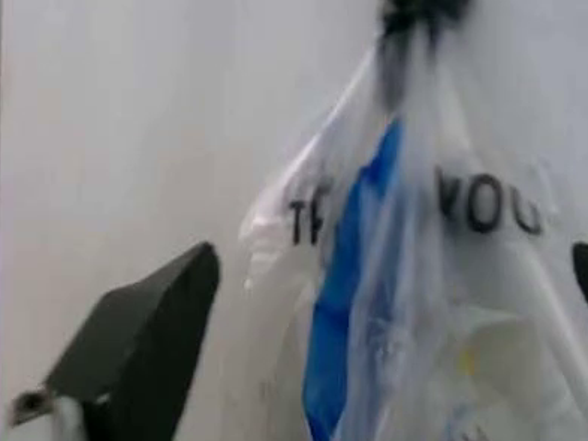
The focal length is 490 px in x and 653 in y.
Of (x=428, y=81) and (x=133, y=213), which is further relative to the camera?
(x=133, y=213)

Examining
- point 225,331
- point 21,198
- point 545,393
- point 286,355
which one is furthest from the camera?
point 21,198

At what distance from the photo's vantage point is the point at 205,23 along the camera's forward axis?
57.8 centimetres

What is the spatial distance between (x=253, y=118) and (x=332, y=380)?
0.925 feet

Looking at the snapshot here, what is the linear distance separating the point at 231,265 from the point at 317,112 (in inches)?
6.26

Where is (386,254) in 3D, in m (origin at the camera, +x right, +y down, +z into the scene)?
(0.060, 0.017, 0.305)

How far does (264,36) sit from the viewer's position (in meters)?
0.522

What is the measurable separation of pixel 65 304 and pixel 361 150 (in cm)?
54.0

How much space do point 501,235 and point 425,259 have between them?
0.051 meters

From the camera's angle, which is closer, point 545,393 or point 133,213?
point 545,393

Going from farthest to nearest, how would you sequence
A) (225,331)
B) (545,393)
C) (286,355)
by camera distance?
(225,331)
(286,355)
(545,393)

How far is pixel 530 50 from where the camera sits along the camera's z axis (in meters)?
0.354

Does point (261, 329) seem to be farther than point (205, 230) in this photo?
No

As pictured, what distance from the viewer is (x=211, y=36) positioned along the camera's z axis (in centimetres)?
57.1

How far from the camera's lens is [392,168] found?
0.314 m

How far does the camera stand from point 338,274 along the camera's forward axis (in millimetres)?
315

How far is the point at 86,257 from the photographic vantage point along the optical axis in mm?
718

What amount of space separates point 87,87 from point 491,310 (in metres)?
0.628

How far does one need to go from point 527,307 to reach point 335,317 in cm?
11.8

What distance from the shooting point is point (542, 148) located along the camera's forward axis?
1.134 feet

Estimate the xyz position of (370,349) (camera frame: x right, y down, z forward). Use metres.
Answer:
(0.048, 0.061, 0.299)

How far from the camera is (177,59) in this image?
1.993 ft

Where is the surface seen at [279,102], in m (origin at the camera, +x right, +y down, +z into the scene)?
(-0.014, -0.090, 0.506)
